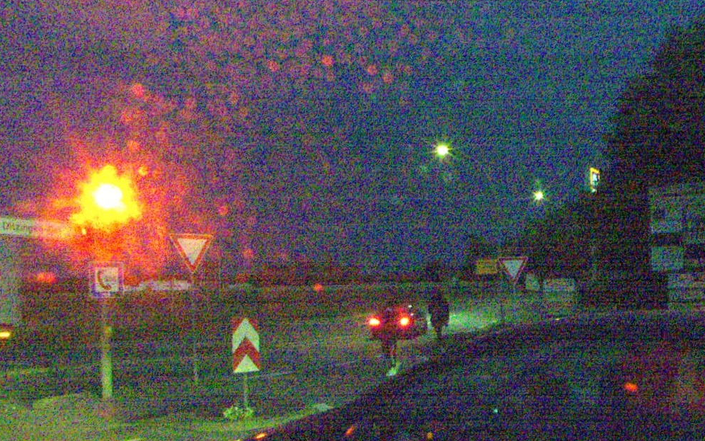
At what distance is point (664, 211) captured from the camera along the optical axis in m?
24.1

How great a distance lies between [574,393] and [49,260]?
37.2 ft

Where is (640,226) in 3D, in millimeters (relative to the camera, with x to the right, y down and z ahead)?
(11191, 140, 25801)

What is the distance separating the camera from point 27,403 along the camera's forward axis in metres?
12.5

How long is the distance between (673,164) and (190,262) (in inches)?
703

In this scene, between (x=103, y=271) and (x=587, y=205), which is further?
(x=587, y=205)

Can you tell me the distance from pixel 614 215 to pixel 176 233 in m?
18.6

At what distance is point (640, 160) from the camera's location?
2538 centimetres

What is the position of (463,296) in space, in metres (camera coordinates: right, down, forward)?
(11.27, 7.38, 69.12)

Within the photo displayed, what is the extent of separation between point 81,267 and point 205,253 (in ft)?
8.34

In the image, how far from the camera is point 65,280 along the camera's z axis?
12359 mm

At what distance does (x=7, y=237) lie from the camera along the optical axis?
23.7 meters

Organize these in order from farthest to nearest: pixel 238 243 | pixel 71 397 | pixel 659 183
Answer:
1. pixel 659 183
2. pixel 238 243
3. pixel 71 397

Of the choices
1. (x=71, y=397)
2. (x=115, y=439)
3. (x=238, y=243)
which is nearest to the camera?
(x=115, y=439)

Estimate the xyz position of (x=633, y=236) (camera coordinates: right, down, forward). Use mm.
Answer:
(12244, 592, 29052)

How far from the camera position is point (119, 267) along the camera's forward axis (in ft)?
42.1

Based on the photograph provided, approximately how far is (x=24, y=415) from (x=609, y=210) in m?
20.5

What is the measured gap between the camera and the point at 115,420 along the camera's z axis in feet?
33.4

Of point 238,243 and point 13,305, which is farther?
point 13,305

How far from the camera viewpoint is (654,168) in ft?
84.1

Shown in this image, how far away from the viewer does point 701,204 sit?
23.4m

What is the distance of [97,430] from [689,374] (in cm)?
874

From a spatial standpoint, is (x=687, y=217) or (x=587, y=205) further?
(x=587, y=205)
